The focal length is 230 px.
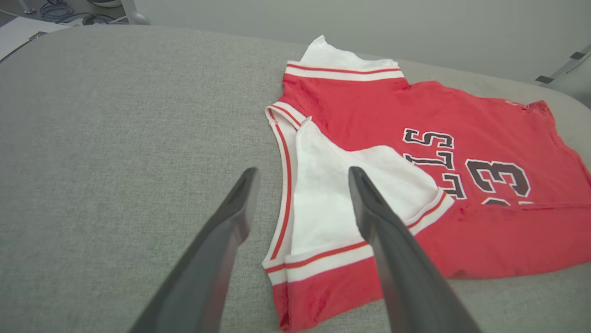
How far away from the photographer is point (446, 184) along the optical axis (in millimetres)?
228

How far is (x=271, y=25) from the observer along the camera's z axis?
53.8 cm

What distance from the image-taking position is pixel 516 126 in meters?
0.315

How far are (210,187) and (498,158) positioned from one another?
0.328 m

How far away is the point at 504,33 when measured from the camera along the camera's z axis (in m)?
0.543

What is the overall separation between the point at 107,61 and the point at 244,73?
0.523ft

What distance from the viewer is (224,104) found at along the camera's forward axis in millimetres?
239

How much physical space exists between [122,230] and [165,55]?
21.4cm

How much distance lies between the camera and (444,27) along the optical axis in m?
0.534

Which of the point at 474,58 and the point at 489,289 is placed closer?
the point at 489,289

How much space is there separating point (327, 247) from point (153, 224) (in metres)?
0.132

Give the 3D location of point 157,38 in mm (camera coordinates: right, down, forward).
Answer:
(-185, -162, 298)

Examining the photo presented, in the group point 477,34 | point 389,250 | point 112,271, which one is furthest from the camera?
point 477,34

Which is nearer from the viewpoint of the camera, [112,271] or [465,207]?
[112,271]

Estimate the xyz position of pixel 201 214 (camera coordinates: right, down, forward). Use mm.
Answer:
(-74, 44, 177)

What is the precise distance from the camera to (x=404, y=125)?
26.7 centimetres

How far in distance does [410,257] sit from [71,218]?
0.222 m

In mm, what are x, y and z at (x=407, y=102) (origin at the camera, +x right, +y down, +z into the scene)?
(145, -72, 288)

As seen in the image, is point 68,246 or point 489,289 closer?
point 68,246

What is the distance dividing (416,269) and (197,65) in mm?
295

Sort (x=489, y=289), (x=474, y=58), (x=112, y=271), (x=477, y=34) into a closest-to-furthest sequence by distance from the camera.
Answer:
1. (x=112, y=271)
2. (x=489, y=289)
3. (x=477, y=34)
4. (x=474, y=58)

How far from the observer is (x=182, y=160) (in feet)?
0.647

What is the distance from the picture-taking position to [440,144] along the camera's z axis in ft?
0.850
